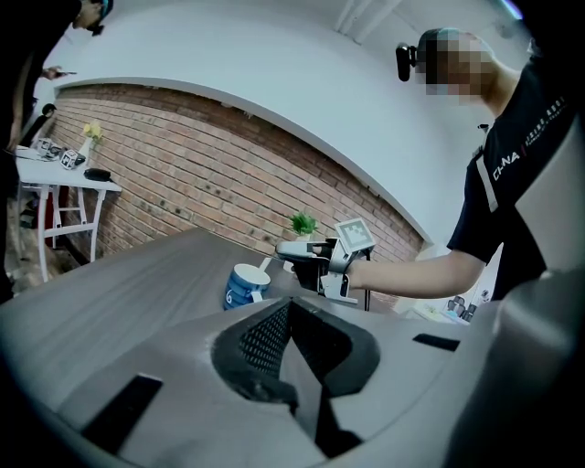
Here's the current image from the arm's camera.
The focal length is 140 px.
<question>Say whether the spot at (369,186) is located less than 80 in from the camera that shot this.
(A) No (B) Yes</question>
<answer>B</answer>
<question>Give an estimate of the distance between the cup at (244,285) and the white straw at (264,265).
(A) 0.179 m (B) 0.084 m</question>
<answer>B</answer>
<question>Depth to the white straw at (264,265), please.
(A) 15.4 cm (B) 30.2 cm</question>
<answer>B</answer>
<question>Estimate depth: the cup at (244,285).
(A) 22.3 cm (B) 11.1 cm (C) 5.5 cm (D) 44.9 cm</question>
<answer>A</answer>
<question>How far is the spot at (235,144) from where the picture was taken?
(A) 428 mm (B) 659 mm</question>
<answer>B</answer>
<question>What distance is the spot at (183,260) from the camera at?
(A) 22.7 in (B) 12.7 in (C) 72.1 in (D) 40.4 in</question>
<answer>B</answer>
